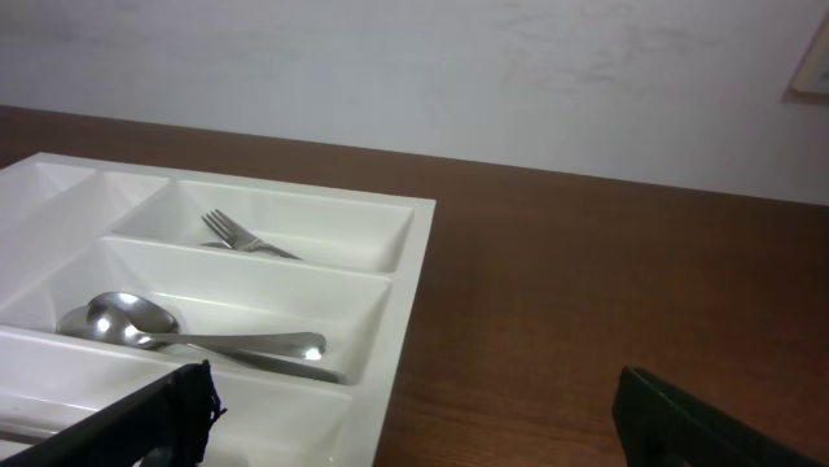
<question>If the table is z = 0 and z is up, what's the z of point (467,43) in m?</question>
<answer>0.165 meters</answer>
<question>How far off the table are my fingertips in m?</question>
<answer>0.176 meters</answer>
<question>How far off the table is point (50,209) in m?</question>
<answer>0.052 meters</answer>
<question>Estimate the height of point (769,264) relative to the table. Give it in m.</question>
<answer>0.000 meters</answer>
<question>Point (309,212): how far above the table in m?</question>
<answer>0.037 meters</answer>
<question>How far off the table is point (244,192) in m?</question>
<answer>0.052 meters</answer>
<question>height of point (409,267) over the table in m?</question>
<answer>0.049 meters</answer>
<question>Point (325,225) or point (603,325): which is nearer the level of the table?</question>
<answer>Point (603,325)</answer>
